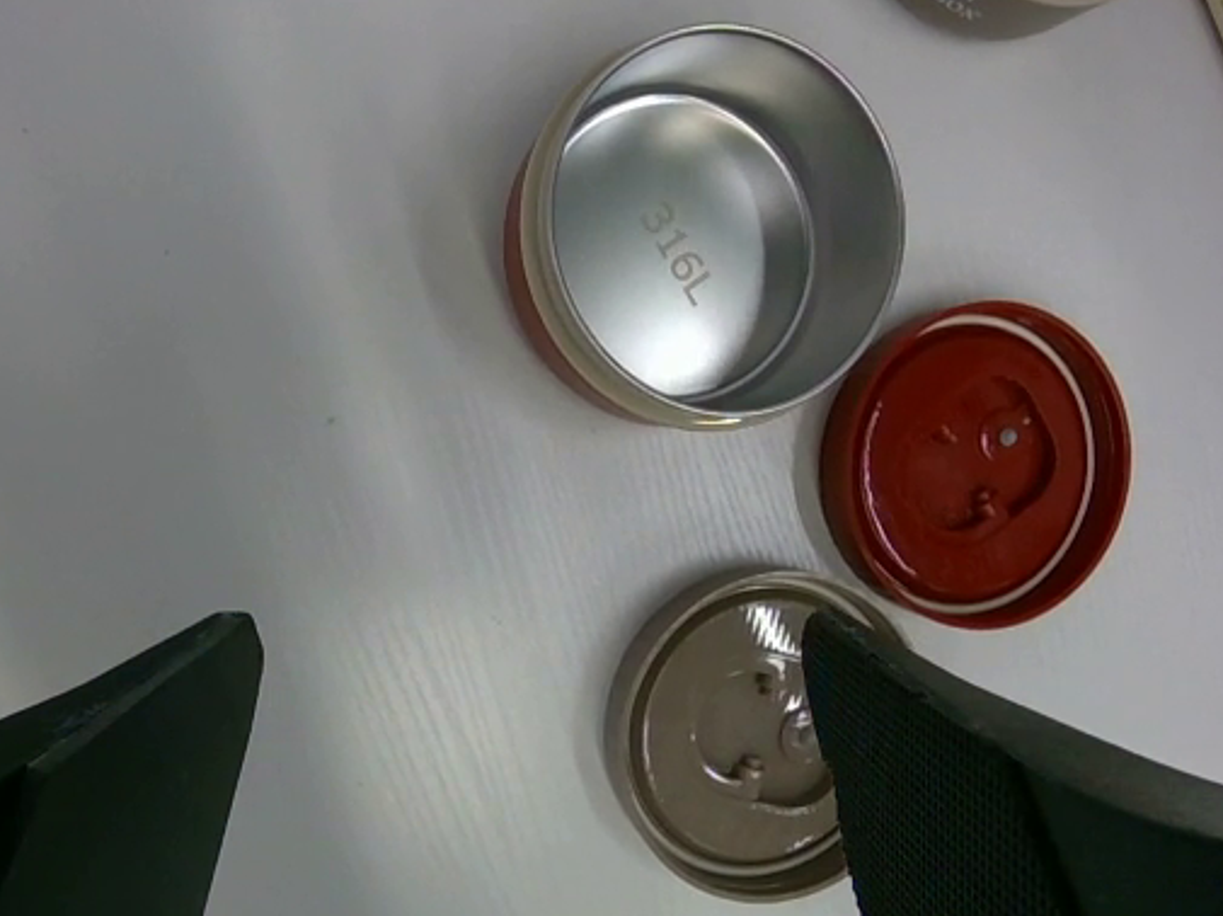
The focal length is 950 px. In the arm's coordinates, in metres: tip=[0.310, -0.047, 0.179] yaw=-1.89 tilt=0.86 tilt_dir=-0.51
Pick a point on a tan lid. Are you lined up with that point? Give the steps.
Tan lid: pixel (747, 733)
Spot straight below the gripper: (425, 557)
Gap right in the image ≈ 0.112 m
Gap up in the image ≈ -0.065 m
Image right, in the arm's axes = (cos(yaw), sin(yaw)) = (cos(-1.89), sin(-1.89)) = (-0.314, -0.949)
Image up, in the arm's axes = (-sin(yaw), cos(yaw)) = (0.949, -0.314)
Move = gap right × image right + gap up × image up = 0.112 × (-0.314, -0.949) + (-0.065) × (0.949, -0.314) = (-0.097, -0.086) m
Goal = tip + move = (0.310, -0.047) + (-0.097, -0.086) = (0.213, -0.133) m
Length of the move = √((-0.097)² + (-0.086)²) = 0.130 m
Lined up (within 0.02 m)? 0.130 ≥ 0.02, so no
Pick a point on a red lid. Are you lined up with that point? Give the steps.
Red lid: pixel (977, 461)
Spot straight below the gripper: (425, 557)
Gap right in the image ≈ 0.202 m
Gap up in the image ≈ 0.030 m
Image right, in the arm's axes = (cos(yaw), sin(yaw)) = (cos(-1.89), sin(-1.89)) = (-0.314, -0.949)
Image up, in the arm's axes = (-sin(yaw), cos(yaw)) = (0.949, -0.314)
Move = gap right × image right + gap up × image up = 0.202 × (-0.314, -0.949) + 0.030 × (0.949, -0.314) = (-0.035, -0.201) m
Goal = tip + move = (0.310, -0.047) + (-0.035, -0.201) = (0.275, -0.248) m
Length of the move = √((-0.035)² + (-0.201)²) = 0.204 m
Lined up (within 0.02 m)? 0.204 ≥ 0.02, so no
